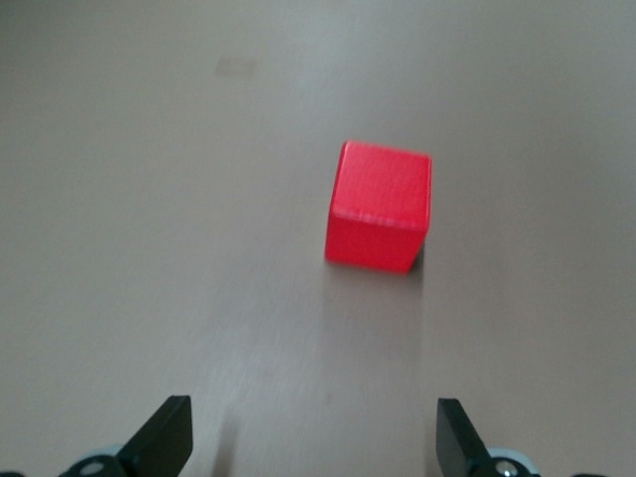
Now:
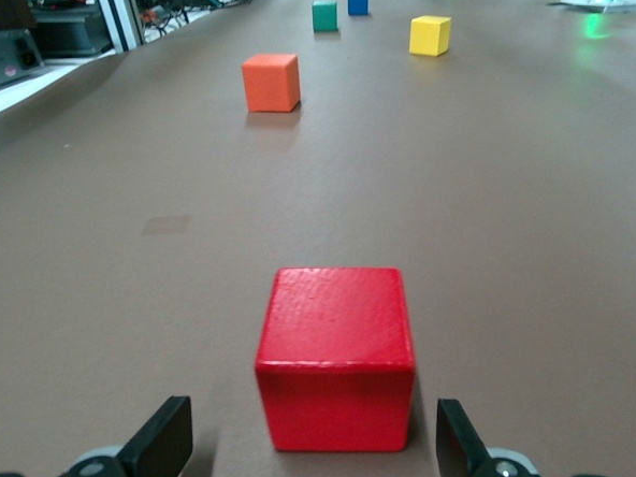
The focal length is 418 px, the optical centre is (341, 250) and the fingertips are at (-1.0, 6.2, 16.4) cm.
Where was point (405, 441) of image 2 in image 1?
[409, 268]
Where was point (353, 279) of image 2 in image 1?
[397, 159]
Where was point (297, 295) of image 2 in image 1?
[357, 165]
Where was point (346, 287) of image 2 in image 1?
[391, 164]
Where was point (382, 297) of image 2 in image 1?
[415, 176]
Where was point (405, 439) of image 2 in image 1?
[410, 267]
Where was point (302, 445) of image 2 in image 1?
[344, 259]
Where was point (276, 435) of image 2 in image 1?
[329, 251]
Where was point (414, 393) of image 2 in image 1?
[421, 243]
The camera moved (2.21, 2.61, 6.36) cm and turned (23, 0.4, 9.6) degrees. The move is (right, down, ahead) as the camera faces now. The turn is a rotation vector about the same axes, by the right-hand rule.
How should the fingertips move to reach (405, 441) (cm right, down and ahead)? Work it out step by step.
Same point in image 1: (409, 268)
Lens distortion: small
Corrected for the turn = (409, 268) rotated by (-23, -0.4, -9.6) degrees = (430, 435)
Disparity in x = 430 − 405 = 25 px
Pixels from centre = 430 − 341 = 89 px
Depth = (focal length × move right − pixels from centre × move ahead) ÷ disparity = (418 × 2.21 − 89 × 6.36) ÷ 25 = (923.78 − 566.04) ÷ 25 = 357.74 ÷ 25 = 14.3 cm
Right of the camera = (x − centre x) × depth ÷ focal length = (405 − 341) × 14.3 ÷ 418 = 2.2 cm
Down from the camera = (y − centre y) × depth ÷ focal length = (441 − 250) × 14.3 ÷ 418 = 6.5 cm
From the fingertips = (right, down, depth) − fingertips = (2.2, 6.5, 14.3) − (-1.0, 6.2, 16.4) = (3.2, 0.3, -2.1) cm
Between the fingers? maybe
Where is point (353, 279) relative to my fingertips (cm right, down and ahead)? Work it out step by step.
Same point in image 1: (397, 159)
Lens distortion: small
Corrected for the turn = (397, 159) rotated by (-23, -0.4, -9.6) degrees = (392, 321)
Disparity in y = 321 − 279 = 42 px
Pixels from centre = 321 − 250 = 71 px
Depth = (focal length × move down − pixels from centre × move ahead) ÷ disparity = (418 × 2.61 − 71 × 6.36) ÷ 42 = (1090.98 − 451.56) ÷ 42 = 639.42 ÷ 42 = 15.2 cm
Right of the camera = (x − centre x) × depth ÷ focal length = (353 − 341) × 15.2 ÷ 418 = 0.4 cm
Down from the camera = (y − centre y) × depth ÷ focal length = (279 − 250) × 15.2 ÷ 418 = 1.1 cm
From the fingertips = (right, down, depth) − fingertips = (0.4, 1.1, 15.2) − (-1.0, 6.2, 16.4) = (1.4, -5.1, -1.2) cm
Between the fingers? no
